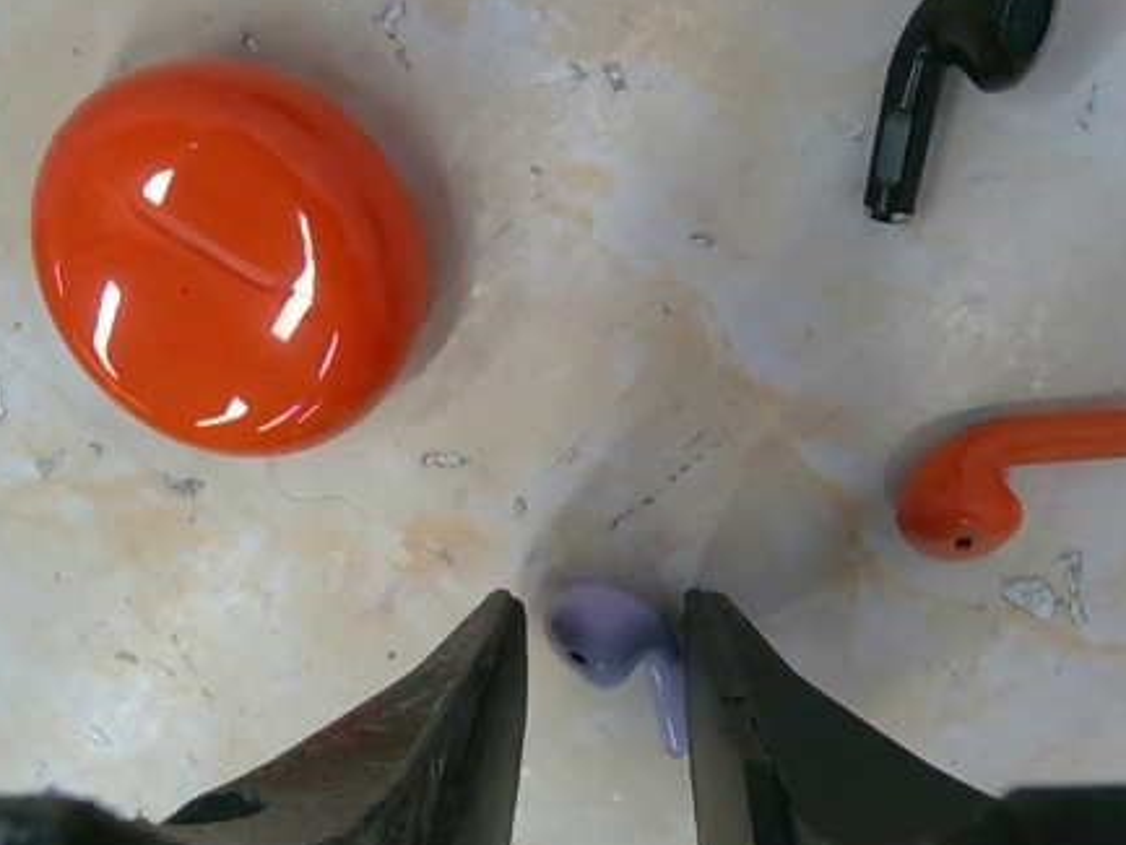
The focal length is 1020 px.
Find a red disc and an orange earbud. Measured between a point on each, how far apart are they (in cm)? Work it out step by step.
Red disc: at (232, 261), depth ≈ 11.9 cm
Orange earbud: at (960, 508), depth ≈ 12.8 cm
Offset in the image plane ≈ 9.3 cm
Depth offset = 12.8 - 11.9 = 0.9 cm
Total distance = √(offset in the image plane² + depth offset²) = √(9.3² + 0.9²) = 9.3 cm
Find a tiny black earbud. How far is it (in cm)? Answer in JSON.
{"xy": [984, 19], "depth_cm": 10.6}
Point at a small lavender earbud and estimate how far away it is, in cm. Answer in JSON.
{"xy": [602, 630], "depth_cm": 15.1}
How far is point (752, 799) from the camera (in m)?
0.078
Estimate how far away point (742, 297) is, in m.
0.132
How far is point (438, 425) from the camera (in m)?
0.146
